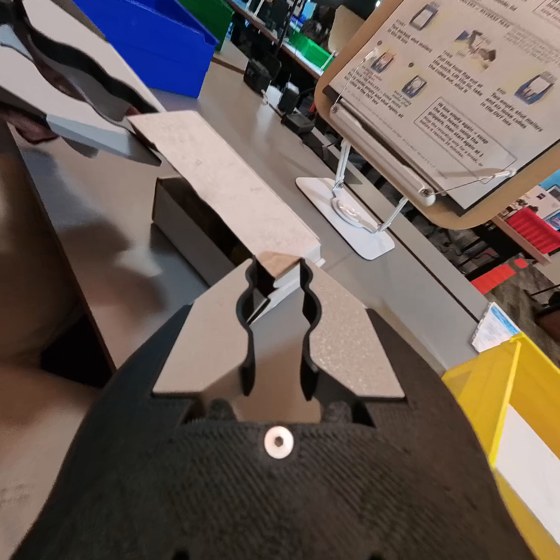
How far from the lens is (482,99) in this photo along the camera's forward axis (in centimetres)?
29.7

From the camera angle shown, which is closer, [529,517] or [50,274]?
[529,517]

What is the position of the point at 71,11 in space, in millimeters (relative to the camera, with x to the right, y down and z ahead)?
(-138, -178, 156)

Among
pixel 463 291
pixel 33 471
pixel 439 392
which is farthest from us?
pixel 463 291

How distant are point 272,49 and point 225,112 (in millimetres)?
2251

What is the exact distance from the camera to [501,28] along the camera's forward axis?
292 mm

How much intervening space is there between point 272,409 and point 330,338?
5.93 inches

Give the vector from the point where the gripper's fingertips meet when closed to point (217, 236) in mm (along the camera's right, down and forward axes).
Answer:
(-57, -26, 61)

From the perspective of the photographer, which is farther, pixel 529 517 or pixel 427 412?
pixel 529 517

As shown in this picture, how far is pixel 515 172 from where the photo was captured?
0.934 feet

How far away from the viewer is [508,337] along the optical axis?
1.715 ft

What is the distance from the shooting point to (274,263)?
5.69 inches

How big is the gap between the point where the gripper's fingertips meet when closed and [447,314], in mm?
451

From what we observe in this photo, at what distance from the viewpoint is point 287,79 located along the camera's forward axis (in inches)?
80.68

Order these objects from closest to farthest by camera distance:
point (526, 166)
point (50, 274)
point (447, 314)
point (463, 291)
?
1. point (50, 274)
2. point (526, 166)
3. point (447, 314)
4. point (463, 291)

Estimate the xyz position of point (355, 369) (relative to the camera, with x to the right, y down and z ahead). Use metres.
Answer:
(0.022, 0.026, 0.069)

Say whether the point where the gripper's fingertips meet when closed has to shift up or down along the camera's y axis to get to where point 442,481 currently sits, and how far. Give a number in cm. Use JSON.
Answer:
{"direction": "down", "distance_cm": 5.3}

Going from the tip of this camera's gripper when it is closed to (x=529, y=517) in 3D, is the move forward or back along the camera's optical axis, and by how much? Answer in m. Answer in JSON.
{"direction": "forward", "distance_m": 0.041}

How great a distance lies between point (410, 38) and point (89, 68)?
1.329 feet

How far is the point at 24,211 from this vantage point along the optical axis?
257mm

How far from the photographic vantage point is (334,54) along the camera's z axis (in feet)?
5.82

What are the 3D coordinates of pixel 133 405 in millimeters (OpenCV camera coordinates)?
(-38, 32, 60)

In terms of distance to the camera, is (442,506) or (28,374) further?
(28,374)

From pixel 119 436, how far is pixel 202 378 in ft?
0.07

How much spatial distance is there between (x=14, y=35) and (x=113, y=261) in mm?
158

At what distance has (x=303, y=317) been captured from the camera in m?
0.28

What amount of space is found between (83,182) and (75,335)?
177 mm
